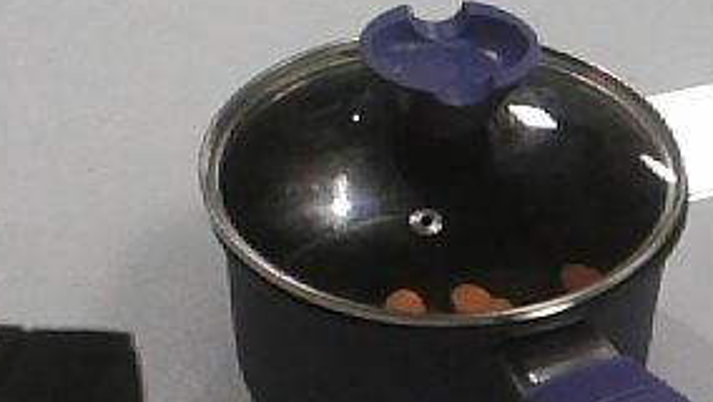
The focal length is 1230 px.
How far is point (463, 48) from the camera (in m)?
0.409
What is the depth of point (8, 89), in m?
0.621
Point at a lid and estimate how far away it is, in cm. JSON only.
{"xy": [425, 172], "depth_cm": 41.5}
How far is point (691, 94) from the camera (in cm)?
62.8
